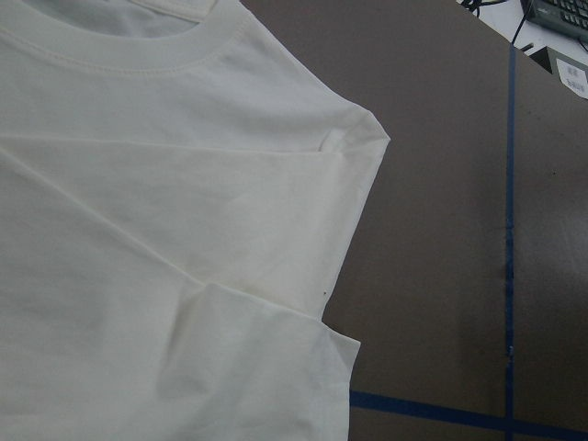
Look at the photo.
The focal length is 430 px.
Input: Give me the range from the camera to the point at (x=303, y=315). Roughly is fine. Reply in plain English.
Output: It's roughly 272 mm from the lens.
Input: Give me the range from the camera to the point at (x=194, y=55). Roughly is fine. Reply in plain English.
Output: It's roughly 278 mm from the lens.
Input: Give me the range from the camera to the point at (x=229, y=114). Roughly is fine. Reply in plain English.
Output: It's roughly 280 mm from the lens.
Input: Give me the range from the camera to the point at (x=174, y=349). Roughly is fine. Reply in plain English.
Output: It's roughly 229 mm from the lens.
Input: Give me the range from the camera to the point at (x=149, y=324). Roughly is fine. Reply in plain English.
Output: It's roughly 226 mm from the lens.
